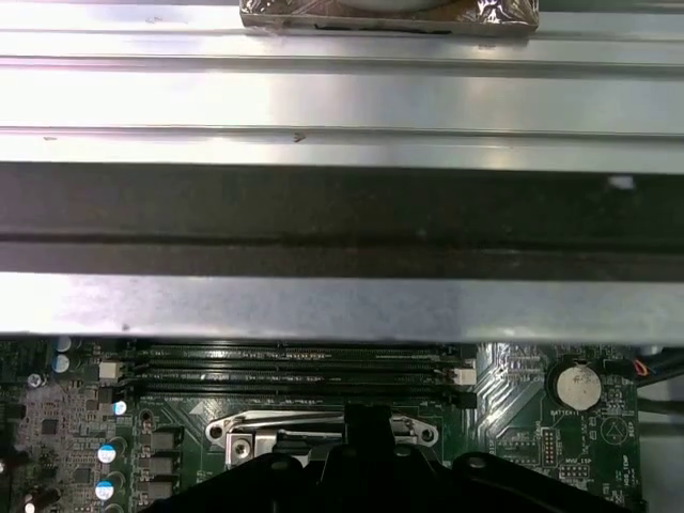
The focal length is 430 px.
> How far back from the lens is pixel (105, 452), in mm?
178
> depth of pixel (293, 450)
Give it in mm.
181
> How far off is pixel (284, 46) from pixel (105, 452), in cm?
21.8
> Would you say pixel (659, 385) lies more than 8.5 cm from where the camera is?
Yes.
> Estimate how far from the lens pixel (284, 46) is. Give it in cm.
23.2
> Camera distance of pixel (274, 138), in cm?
23.1
